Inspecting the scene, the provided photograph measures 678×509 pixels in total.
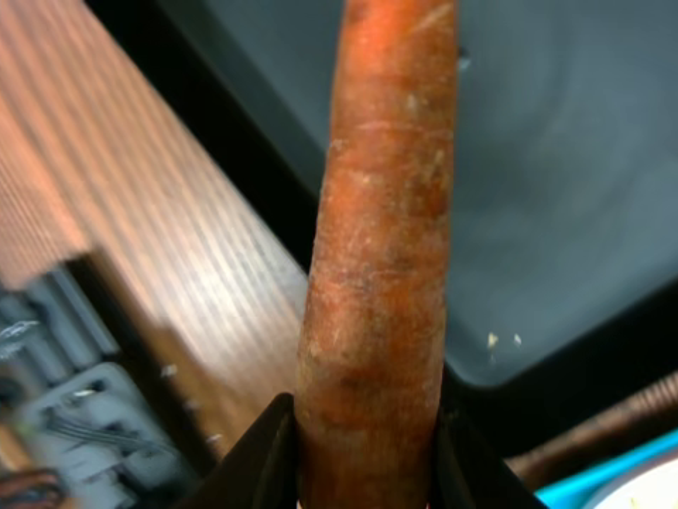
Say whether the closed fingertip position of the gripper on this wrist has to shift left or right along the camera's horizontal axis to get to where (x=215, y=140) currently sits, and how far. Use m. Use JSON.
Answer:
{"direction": "left", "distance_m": 0.054}

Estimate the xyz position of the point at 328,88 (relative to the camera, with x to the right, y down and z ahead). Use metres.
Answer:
(-0.004, -0.070, 0.195)

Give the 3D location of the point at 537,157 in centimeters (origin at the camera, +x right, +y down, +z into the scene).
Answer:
(8.0, -3.9, 18.0)

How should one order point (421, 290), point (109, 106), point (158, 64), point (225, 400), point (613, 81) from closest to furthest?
point (421, 290) → point (613, 81) → point (158, 64) → point (109, 106) → point (225, 400)

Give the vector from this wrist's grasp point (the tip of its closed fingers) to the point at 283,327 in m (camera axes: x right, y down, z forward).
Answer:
(-0.032, 0.001, 0.132)

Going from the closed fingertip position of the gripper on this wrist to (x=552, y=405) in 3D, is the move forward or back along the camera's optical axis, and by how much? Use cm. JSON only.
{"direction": "forward", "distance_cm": 8.8}

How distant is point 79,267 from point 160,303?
0.05m

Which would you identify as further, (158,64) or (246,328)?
(246,328)

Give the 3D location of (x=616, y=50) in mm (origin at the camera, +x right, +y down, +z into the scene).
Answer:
(104, -77, 165)

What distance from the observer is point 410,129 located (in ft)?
0.28

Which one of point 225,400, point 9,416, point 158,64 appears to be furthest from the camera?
point 9,416

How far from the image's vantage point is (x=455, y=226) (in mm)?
194

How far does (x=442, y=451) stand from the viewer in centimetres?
7.1

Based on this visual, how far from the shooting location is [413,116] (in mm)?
86

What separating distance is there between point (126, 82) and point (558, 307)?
0.22m

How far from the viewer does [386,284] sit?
0.270 ft

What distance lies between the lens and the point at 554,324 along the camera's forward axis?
0.19 meters

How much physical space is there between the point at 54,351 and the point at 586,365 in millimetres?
252

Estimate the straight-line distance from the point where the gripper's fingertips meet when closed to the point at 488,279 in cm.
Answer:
12.0

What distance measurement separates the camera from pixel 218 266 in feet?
0.74

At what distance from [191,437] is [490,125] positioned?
0.22 metres

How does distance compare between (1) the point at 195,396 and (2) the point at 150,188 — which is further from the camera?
(1) the point at 195,396

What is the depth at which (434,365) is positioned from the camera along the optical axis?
85 millimetres

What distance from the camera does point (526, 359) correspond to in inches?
7.85

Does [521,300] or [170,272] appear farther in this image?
[170,272]

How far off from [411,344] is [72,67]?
0.724ft

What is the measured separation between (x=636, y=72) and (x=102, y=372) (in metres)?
0.26
